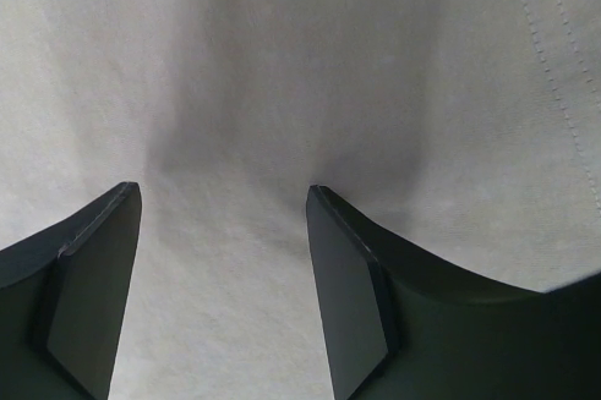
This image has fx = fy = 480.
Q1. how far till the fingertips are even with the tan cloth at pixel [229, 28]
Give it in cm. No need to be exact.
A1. About 3 centimetres

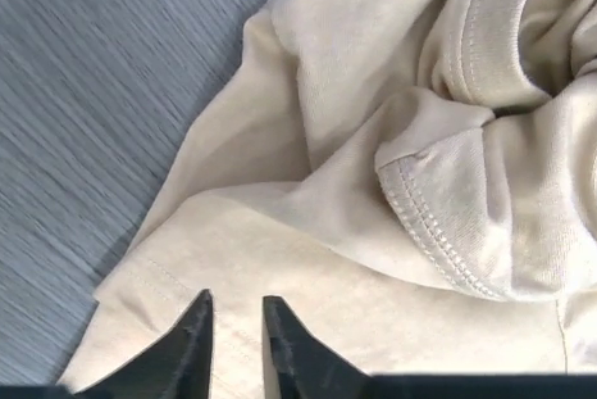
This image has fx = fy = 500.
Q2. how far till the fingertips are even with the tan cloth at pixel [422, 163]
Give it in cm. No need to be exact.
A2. About 3 centimetres

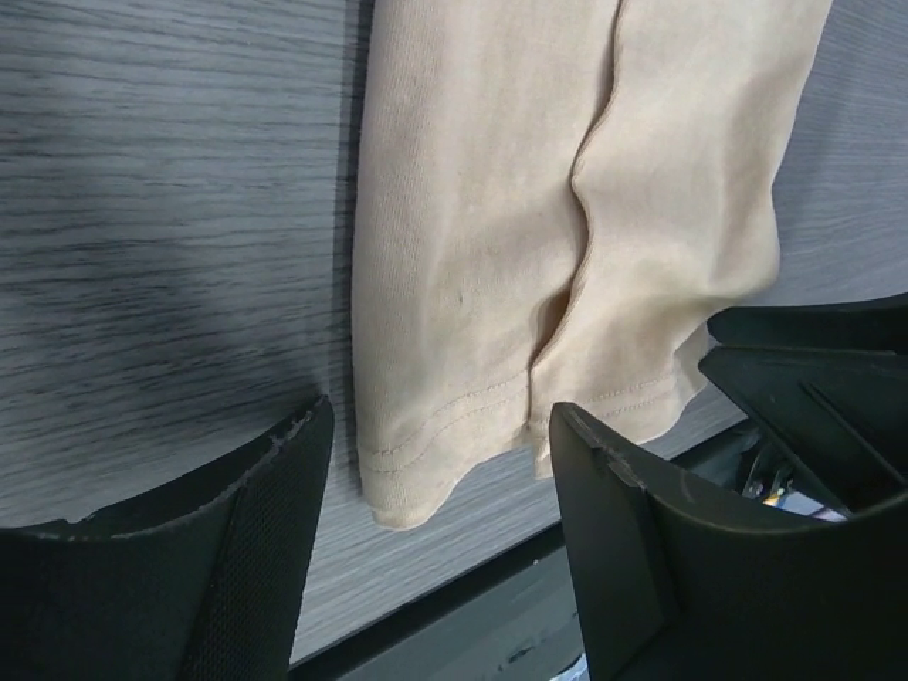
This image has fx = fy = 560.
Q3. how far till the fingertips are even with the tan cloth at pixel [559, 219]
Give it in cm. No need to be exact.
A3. About 6 centimetres

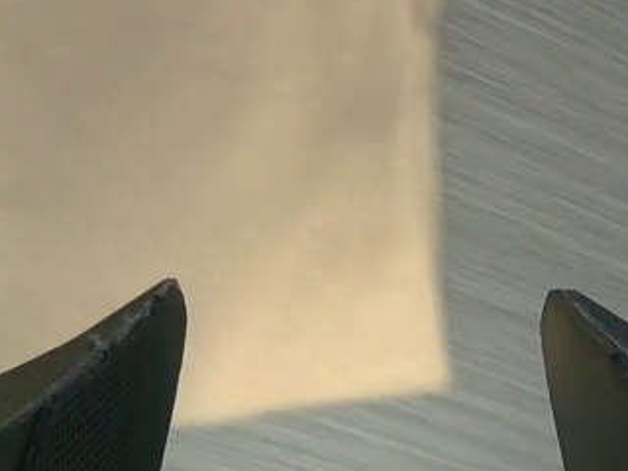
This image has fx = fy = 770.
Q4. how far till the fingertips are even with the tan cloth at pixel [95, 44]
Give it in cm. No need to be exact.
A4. About 14 centimetres

